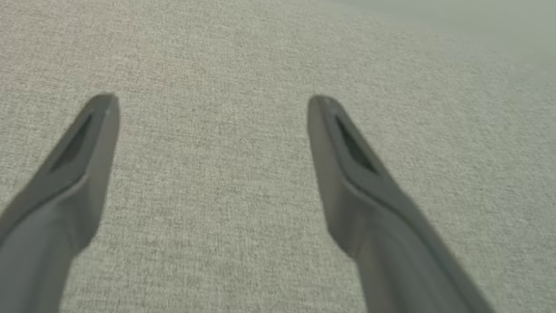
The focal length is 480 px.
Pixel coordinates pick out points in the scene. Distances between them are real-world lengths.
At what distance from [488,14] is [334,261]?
2.449 ft

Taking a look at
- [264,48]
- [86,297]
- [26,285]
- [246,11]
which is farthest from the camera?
[246,11]

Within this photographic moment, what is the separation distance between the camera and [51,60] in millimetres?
245

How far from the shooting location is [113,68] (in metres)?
0.257

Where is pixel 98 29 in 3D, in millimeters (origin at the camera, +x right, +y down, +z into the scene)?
(-113, -81, 280)

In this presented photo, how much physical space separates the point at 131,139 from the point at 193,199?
4.5 centimetres

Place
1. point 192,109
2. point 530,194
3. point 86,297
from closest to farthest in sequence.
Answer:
point 86,297 → point 192,109 → point 530,194

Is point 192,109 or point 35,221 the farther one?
point 192,109

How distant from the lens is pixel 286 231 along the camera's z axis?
220mm

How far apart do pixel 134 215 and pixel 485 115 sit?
257 millimetres

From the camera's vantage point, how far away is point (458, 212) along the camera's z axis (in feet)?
0.878

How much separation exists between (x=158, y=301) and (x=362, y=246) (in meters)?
0.121

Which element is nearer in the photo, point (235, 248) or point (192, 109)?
point (235, 248)

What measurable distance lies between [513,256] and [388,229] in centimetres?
20.8

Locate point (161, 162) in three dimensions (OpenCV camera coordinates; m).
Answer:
(-0.055, 0.003, 0.222)

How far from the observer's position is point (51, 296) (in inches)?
2.71

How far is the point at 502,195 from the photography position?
289 millimetres

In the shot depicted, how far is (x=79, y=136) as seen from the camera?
0.285 ft

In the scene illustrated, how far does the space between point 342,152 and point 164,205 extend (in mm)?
134

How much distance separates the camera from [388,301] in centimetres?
7.3

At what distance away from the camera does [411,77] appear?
0.356 meters

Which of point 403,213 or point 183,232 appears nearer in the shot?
point 403,213

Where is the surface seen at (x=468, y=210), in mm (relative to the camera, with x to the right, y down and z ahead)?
(98, 27, 270)
